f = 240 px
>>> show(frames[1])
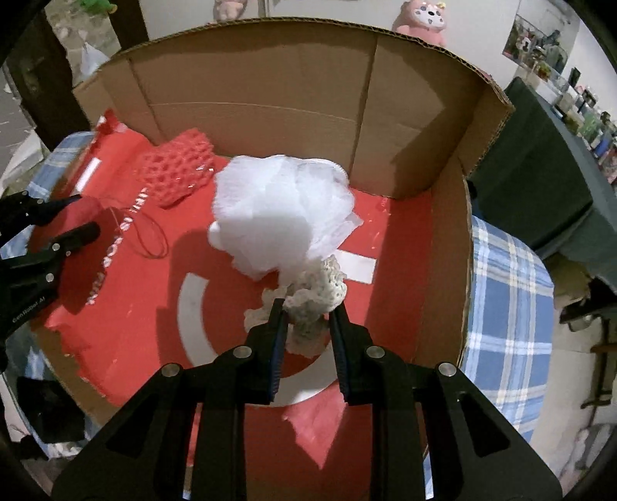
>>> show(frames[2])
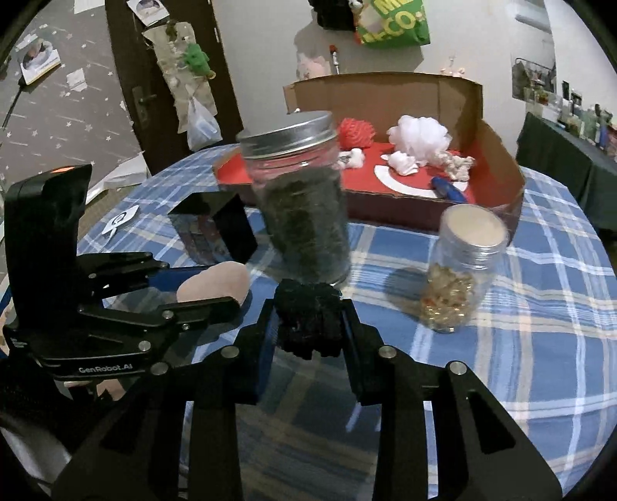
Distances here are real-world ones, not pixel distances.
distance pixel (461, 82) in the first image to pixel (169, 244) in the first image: 239 millimeters
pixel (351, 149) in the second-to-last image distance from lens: 168 millimeters
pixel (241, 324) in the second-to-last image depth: 155 millimeters
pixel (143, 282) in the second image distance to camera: 149 millimeters
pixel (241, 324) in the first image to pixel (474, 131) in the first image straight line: 196 millimeters
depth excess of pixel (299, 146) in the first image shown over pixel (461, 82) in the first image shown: 96 millimeters
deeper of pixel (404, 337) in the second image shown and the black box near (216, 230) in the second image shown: the black box near (216, 230) in the second image shown
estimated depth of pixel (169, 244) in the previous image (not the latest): 179 millimeters
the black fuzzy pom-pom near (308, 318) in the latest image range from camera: 101 millimeters
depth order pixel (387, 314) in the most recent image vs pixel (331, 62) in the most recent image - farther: pixel (331, 62) in the most recent image
